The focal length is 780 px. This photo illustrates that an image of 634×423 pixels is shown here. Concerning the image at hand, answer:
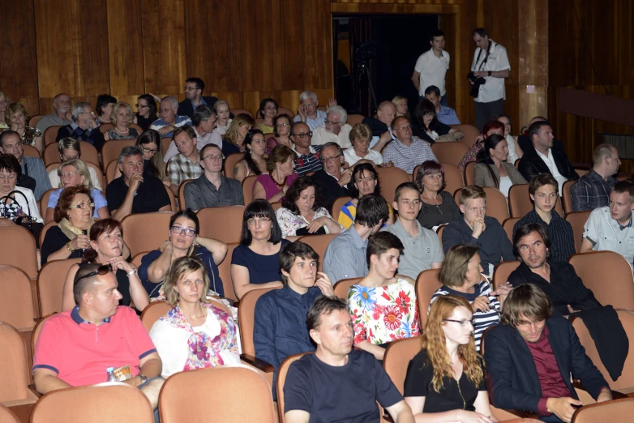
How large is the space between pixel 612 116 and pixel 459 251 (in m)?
5.95

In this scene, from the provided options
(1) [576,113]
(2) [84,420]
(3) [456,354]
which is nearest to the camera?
(2) [84,420]

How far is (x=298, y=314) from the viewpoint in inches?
138

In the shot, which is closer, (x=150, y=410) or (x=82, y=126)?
(x=150, y=410)

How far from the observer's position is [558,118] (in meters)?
9.77

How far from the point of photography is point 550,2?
32.3 ft

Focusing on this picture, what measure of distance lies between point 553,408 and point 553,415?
0.09m

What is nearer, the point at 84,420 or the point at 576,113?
the point at 84,420

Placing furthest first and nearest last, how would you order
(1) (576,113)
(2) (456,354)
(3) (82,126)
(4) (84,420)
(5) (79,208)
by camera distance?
(1) (576,113)
(3) (82,126)
(5) (79,208)
(2) (456,354)
(4) (84,420)

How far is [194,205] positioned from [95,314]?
99.0 inches

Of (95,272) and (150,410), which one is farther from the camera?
(95,272)

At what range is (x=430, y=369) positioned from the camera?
298 centimetres

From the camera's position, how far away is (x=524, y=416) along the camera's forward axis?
3.00 metres

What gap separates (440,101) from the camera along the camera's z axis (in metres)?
9.38

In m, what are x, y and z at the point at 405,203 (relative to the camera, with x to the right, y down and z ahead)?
(0.52, -0.04, 4.54)

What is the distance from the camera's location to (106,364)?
10.6ft

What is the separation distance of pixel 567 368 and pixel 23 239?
10.1ft

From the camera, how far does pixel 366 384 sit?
2.89 m

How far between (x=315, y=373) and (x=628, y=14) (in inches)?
300

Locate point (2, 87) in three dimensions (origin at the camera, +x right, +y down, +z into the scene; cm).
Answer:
(-347, -136, 857)

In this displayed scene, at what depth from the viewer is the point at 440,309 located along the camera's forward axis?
3016mm

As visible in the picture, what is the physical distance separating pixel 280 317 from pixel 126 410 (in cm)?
101

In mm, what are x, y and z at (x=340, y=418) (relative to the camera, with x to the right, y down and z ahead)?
(87, 756, 2836)
